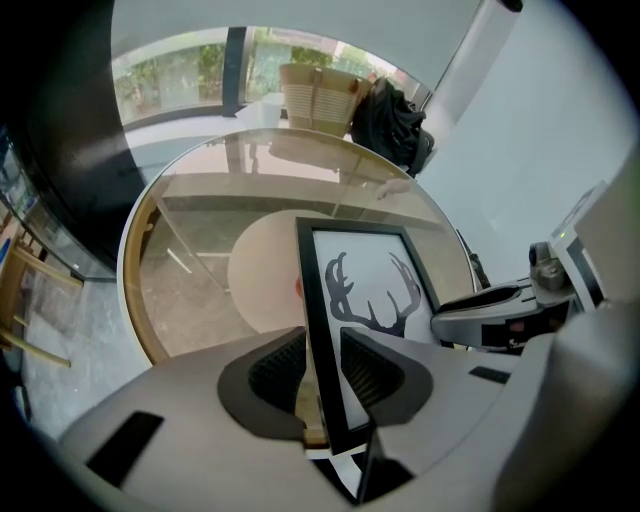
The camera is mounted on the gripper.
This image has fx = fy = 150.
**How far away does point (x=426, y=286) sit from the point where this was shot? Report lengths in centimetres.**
14.1

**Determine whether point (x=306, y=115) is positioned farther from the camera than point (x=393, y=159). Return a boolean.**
False

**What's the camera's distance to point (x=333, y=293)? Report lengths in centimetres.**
12.1

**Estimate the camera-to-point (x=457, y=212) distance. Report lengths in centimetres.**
92.1

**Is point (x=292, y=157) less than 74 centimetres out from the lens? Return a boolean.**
True

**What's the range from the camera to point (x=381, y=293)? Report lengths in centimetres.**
13.2

